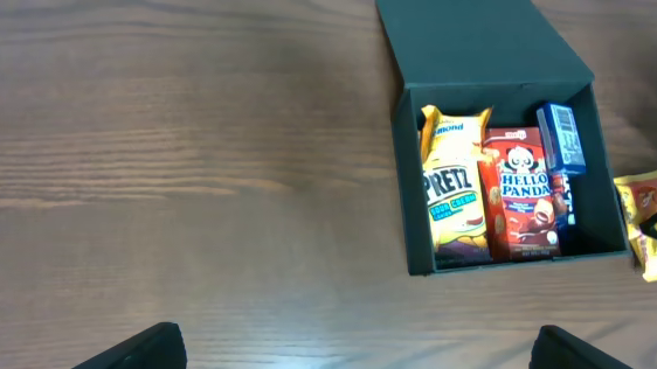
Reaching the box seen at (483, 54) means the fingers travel 138 mm to the right, 44 mm up and 367 mm forward.
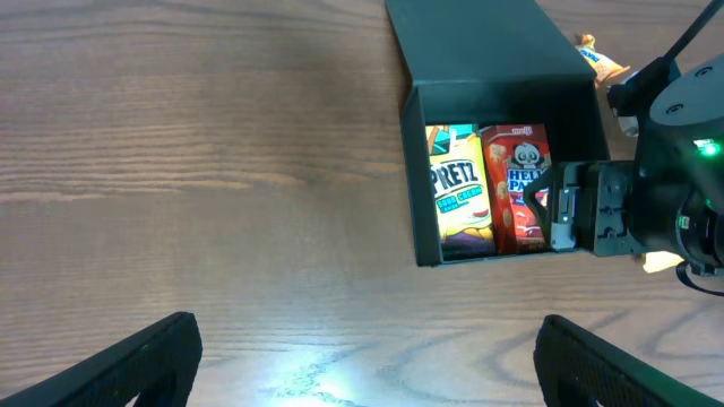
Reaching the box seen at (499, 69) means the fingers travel 142 mm to the right, 29 mm up and 339 mm forward.
